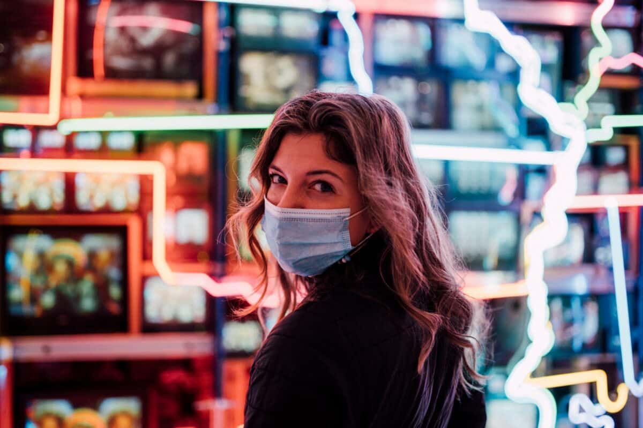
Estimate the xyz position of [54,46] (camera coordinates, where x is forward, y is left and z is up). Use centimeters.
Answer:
(241, 102, 64)

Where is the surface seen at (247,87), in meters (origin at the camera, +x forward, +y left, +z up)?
(2.81, 0.33, 0.57)

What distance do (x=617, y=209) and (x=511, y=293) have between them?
0.56 m

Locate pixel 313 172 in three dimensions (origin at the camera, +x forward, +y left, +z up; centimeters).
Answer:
(112, 1, 7)

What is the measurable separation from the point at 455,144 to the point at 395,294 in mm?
2014

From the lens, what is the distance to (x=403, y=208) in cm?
112

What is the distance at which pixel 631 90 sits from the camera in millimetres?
3279

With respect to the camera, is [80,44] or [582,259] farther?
[582,259]

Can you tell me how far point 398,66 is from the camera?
117 inches

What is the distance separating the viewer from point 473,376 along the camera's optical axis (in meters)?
1.37

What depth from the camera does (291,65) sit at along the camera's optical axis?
2848mm

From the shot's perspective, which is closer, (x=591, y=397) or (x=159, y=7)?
(x=159, y=7)

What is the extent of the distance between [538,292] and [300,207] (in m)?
1.57

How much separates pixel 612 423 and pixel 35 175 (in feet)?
8.69

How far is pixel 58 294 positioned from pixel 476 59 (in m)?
2.21

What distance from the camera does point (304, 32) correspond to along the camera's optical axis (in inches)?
112

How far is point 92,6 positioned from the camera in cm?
267

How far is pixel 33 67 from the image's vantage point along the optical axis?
102 inches

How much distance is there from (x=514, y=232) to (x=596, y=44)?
1.02 m

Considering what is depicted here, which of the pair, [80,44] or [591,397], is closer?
[80,44]

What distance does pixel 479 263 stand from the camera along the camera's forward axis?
3.06 m
